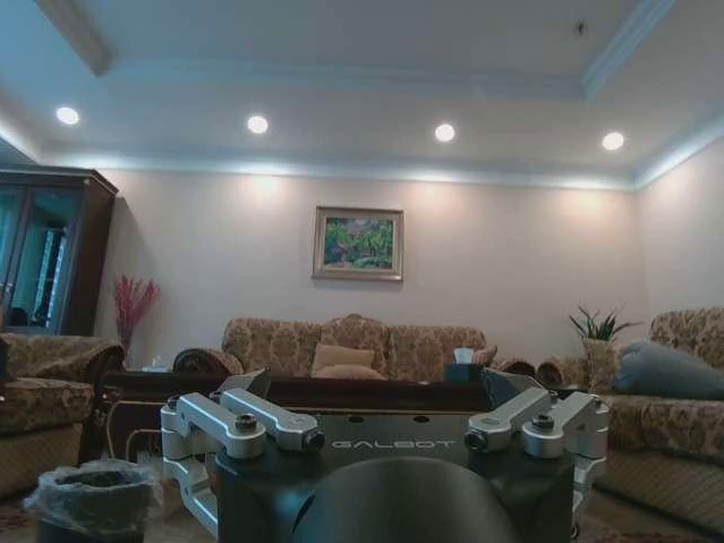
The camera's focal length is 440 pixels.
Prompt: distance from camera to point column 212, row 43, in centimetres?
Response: 286.6 cm

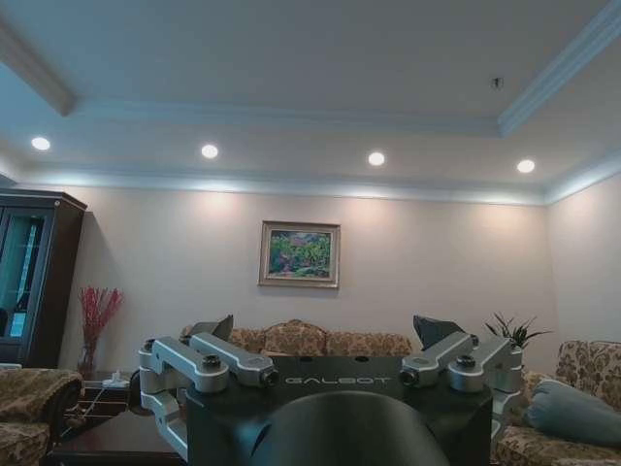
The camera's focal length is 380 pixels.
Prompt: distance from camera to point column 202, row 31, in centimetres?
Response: 218.3 cm

